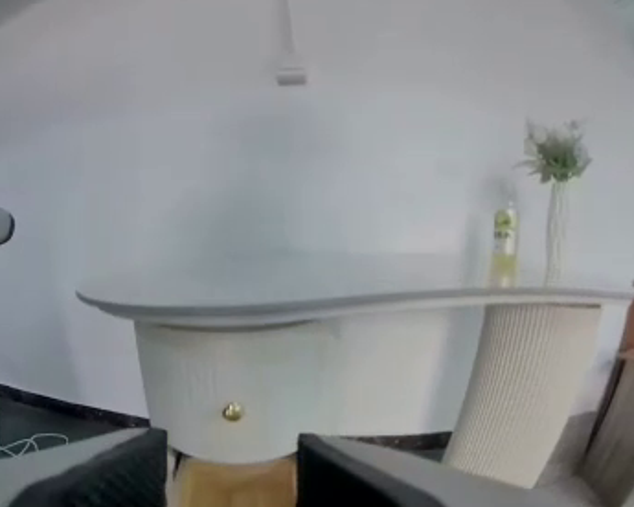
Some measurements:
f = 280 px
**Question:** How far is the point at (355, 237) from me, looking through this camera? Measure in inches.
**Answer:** 35.3 in

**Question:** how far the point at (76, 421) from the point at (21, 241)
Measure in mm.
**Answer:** 869 mm

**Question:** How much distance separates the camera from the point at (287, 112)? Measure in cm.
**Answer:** 84.6 cm

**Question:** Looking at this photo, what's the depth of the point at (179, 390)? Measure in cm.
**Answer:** 32.2 cm

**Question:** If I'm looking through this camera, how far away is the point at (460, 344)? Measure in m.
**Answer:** 0.973 m

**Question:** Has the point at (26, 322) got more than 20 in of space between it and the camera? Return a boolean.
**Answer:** True

